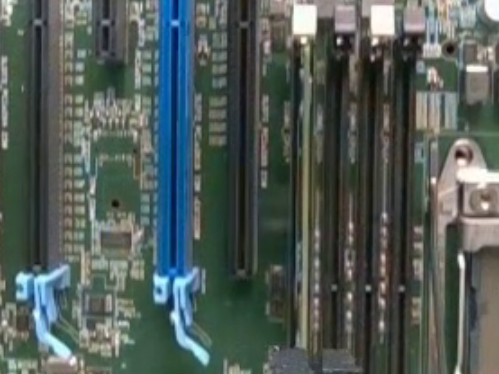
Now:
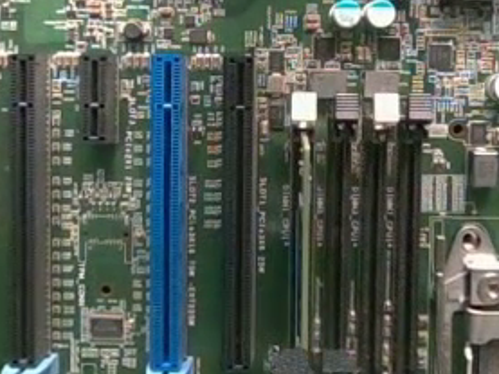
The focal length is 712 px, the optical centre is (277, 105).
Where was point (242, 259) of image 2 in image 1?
[245, 174]
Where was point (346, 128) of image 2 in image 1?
[344, 43]
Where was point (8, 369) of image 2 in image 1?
[22, 275]
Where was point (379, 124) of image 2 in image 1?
[375, 39]
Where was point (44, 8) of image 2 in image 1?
out of view
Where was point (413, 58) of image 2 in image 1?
out of view
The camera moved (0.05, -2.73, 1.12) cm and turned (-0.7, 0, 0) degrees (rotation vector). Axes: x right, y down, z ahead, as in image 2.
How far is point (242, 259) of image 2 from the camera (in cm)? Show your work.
Match in image 1: (245, 174)
Lens distortion: small
Without the rotation = (245, 174) rotated by (0.7, 0, 0) degrees = (245, 165)
Disparity in y = 165 - 259 = -94 px
Pixels from centre = 165 - 105 = 60 px
Depth = (focal length * move down - pixels from centre * move ahead) / disparity = (712 * (-2.73) - 60 * 1.12) / (-94) = (-1943.76 - 67.2) / (-94) = -2010.96 / (-94) = 21.4 cm
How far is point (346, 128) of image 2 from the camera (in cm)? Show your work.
Match in image 1: (344, 43)
Lens distortion: small
Without the rotation = (344, 43) rotated by (0.7, 0, 0) degrees = (344, 34)
Disparity in y = 34 - 128 = -94 px
Pixels from centre = 34 - 105 = -71 px
Depth = (focal length * move down - pixels from centre * move ahead) / disparity = (712 * (-2.73) - (-71) * 1.12) / (-94) = (-1943.76 - (-79.52)) / (-94) = -1864.24 / (-94) = 19.8 cm
